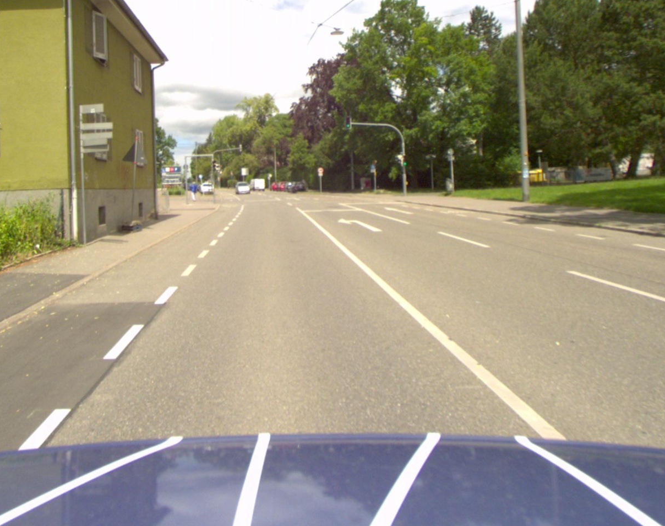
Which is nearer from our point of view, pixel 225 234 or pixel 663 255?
pixel 663 255

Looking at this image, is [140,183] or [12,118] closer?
[12,118]

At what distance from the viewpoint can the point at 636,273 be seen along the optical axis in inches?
354

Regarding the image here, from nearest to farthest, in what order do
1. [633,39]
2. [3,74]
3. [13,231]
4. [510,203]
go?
[13,231]
[3,74]
[510,203]
[633,39]

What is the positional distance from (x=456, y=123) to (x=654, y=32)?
14.6 metres

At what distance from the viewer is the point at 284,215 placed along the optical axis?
23.0 metres

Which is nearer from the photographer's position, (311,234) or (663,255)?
(663,255)

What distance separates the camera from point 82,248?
11902 millimetres

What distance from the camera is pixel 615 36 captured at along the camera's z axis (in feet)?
119

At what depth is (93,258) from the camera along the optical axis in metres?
10.6

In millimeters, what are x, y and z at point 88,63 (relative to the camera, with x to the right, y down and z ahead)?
(-6502, -5215, 11949)

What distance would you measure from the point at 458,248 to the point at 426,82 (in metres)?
37.6

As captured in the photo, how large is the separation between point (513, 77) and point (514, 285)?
118 feet

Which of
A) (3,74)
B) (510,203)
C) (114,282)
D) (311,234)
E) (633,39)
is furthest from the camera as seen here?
(633,39)

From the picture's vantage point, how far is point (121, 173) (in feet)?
49.4

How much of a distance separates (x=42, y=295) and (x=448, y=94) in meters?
41.6

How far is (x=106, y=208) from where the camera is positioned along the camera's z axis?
13642 mm

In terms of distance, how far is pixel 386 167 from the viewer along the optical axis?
164ft

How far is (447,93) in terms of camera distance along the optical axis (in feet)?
141

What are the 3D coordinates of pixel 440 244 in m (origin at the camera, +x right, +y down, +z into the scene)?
(2.47, -0.50, 12.48)

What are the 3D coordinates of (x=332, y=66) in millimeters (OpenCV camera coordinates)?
(-149, -28819, 71155)

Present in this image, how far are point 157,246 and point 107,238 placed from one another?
2.10 metres

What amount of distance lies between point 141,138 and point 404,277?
1290 cm
